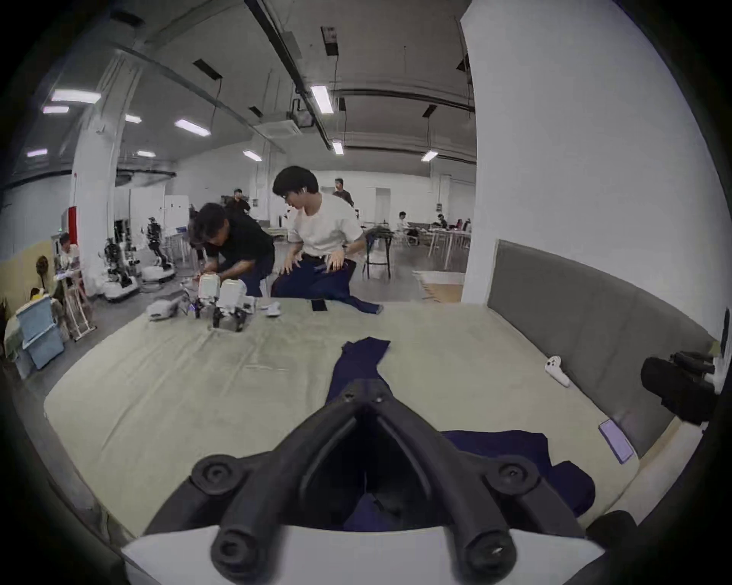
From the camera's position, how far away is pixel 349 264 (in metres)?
1.33

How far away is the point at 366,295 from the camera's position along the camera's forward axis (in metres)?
2.67

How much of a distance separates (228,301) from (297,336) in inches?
12.73

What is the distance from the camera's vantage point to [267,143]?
684.7 cm

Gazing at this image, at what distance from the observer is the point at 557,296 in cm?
60.5

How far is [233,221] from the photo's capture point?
117.6 cm

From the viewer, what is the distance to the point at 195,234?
980 mm

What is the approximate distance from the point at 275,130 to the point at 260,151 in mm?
3773

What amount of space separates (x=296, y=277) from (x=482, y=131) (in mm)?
1622

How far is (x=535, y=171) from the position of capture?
71.7 cm

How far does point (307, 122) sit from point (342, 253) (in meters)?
5.86

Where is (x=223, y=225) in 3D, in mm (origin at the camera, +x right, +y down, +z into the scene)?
(-842, -400, 1064)

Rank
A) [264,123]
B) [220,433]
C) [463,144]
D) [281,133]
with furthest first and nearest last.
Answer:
[463,144], [281,133], [264,123], [220,433]

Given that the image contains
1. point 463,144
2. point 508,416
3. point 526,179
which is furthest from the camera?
point 463,144

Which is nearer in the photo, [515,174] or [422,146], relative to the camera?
[515,174]

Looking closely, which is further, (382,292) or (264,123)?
(264,123)

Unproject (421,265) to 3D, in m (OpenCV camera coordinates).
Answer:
(1.107, -0.559, 4.272)

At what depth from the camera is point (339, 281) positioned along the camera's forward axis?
1206 millimetres

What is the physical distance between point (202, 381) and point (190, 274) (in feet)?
12.75

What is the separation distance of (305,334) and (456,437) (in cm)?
59.4

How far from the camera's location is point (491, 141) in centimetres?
104.0

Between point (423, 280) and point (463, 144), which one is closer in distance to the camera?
point (423, 280)

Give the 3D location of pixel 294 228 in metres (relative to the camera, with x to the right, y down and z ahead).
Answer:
(-0.453, -0.411, 1.285)
